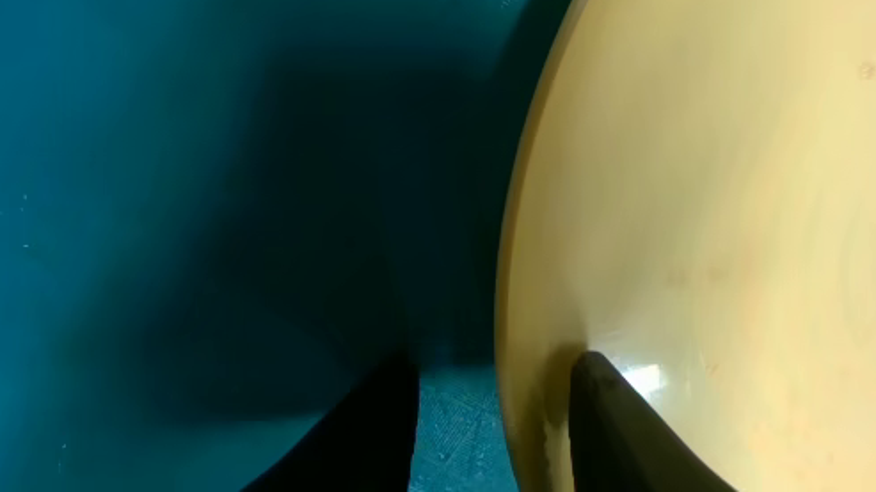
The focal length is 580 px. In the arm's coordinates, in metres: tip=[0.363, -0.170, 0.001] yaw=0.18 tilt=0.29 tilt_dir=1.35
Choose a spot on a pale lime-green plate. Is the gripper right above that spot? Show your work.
Pale lime-green plate: pixel (777, 173)
Going straight down, the gripper lands at: (488, 377)
Error right in the image ≈ 0.050 m
Error up in the image ≈ 0.033 m
Image right, in the arm's axes = (cos(yaw), sin(yaw)) = (cos(0.18), sin(0.18)) = (0.984, 0.179)
Image up, in the arm's axes = (-sin(yaw), cos(yaw)) = (-0.179, 0.984)
Move = error right · image right + error up · image up = 0.050 · (0.984, 0.179) + 0.033 · (-0.179, 0.984) = (0.043, 0.041) m
Goal = tip + move = (0.363, -0.170) + (0.043, 0.041) = (0.406, -0.129) m
Length of the move = √(0.043² + 0.041²) = 0.059 m
Lined up (within 0.02 m)? 0.059 ≥ 0.02, so no
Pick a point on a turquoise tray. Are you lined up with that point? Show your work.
Turquoise tray: pixel (137, 64)
Going straight down, the gripper lands at: (488, 377)
Error right in the image ≈ -0.051 m
Error up in the image ≈ 0.050 m
Image right, in the arm's axes = (cos(yaw), sin(yaw)) = (cos(0.18), sin(0.18)) = (0.984, 0.179)
Image up, in the arm's axes = (-sin(yaw), cos(yaw)) = (-0.179, 0.984)
Move = error right · image right + error up · image up = -0.051 · (0.984, 0.179) + 0.050 · (-0.179, 0.984) = (-0.059, 0.040) m
Goal = tip + move = (0.363, -0.170) + (-0.059, 0.040) = (0.304, -0.130) m
Length of the move = √((-0.059)² + 0.040²) = 0.071 m
Lined up (within 0.02 m)? 0.071 ≥ 0.02, so no
